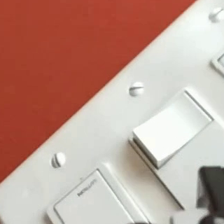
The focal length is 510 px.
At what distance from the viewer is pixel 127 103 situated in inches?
8.50

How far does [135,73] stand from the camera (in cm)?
22.1

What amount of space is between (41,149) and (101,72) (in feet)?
0.143

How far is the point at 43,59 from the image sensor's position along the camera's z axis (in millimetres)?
249

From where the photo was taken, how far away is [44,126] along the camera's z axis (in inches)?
9.26

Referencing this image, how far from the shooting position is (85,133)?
8.63 inches

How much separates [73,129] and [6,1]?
89mm

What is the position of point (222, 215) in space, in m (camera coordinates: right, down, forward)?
(0.028, 0.026, 0.128)

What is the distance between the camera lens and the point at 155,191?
0.195 m

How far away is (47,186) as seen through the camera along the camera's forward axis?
21.7 cm

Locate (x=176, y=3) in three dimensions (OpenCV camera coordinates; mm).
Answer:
(29, -48, 230)

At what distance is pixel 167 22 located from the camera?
22.8 centimetres

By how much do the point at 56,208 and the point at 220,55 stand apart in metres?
0.091

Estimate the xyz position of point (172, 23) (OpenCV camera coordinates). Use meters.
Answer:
(0.026, -0.038, 0.224)

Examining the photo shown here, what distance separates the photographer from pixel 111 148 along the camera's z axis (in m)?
0.211
